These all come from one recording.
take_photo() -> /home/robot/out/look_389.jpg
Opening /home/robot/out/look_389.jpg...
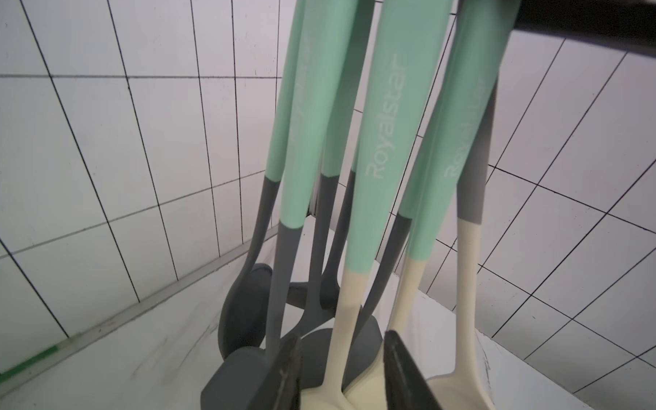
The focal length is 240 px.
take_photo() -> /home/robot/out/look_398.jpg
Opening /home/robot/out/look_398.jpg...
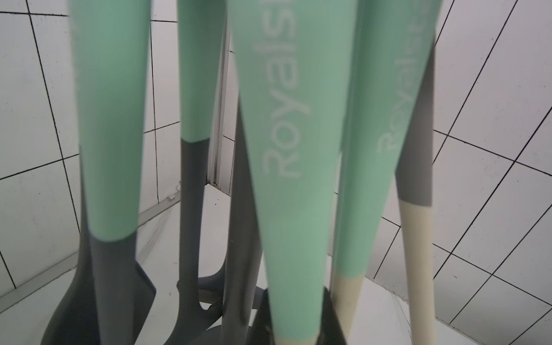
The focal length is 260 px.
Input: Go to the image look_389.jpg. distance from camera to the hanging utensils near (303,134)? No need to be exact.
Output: 0.09 m.
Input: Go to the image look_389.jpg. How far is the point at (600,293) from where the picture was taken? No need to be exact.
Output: Somewhere near 0.34 m.
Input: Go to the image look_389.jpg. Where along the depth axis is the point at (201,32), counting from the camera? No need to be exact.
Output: About 0.32 m from the camera.
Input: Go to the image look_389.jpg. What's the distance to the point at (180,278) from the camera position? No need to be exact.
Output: 0.45 m, roughly.
